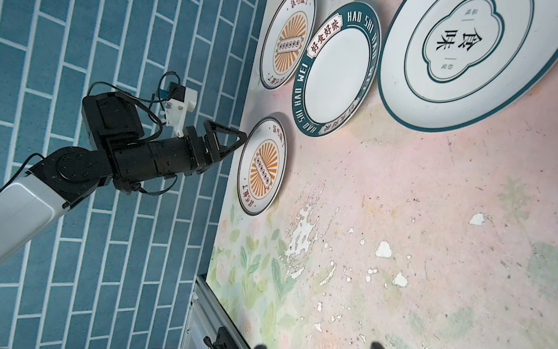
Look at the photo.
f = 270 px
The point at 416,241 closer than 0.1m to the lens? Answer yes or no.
No.
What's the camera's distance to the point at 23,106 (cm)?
About 54.0cm.
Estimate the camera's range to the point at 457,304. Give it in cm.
About 21.6cm.
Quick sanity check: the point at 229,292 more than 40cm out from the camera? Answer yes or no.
Yes.
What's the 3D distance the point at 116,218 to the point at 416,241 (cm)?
About 62.0cm.
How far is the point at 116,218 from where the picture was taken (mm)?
About 635mm.
